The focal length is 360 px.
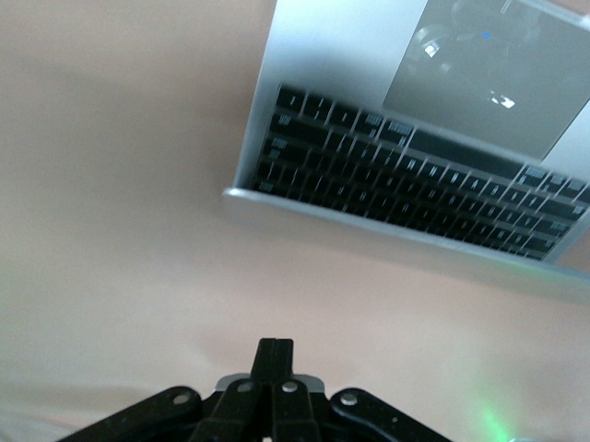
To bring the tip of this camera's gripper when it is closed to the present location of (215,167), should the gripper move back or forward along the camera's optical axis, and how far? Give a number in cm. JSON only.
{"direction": "forward", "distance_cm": 10.6}

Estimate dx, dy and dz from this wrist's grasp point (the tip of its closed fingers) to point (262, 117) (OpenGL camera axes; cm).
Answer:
(-1.4, 13.7, -8.4)

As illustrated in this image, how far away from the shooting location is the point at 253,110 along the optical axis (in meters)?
0.245

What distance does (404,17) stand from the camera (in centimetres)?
21.4

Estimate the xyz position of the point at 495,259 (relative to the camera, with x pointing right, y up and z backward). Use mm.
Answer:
(184, -32, -330)

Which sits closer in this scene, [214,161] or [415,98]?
[415,98]

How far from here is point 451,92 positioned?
241 mm

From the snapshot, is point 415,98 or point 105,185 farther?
point 105,185

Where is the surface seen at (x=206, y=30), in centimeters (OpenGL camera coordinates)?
(-5.6, 11.9, -21.7)

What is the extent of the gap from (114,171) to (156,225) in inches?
2.15

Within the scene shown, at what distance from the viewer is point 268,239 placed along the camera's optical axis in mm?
311

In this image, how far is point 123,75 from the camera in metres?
0.231

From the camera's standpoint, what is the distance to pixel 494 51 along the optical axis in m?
0.226

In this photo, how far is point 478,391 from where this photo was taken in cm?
46.9

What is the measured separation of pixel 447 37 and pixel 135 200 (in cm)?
25.3

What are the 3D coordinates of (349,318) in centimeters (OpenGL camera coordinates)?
(5.4, -9.7, -37.2)

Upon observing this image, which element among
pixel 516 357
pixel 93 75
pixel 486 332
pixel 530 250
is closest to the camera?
pixel 93 75

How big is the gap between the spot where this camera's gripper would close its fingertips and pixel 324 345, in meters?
0.250

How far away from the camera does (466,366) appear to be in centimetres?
43.3

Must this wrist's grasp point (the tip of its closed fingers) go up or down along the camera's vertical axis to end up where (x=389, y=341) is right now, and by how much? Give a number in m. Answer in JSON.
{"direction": "down", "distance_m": 0.067}

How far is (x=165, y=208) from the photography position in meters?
0.291

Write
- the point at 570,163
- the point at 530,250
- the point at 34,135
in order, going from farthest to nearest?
the point at 530,250 > the point at 570,163 > the point at 34,135

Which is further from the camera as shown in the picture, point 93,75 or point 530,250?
point 530,250

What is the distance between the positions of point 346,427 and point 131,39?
23.9cm

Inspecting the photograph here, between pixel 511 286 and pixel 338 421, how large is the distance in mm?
318

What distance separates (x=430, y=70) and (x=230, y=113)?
0.136m

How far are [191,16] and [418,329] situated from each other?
354mm
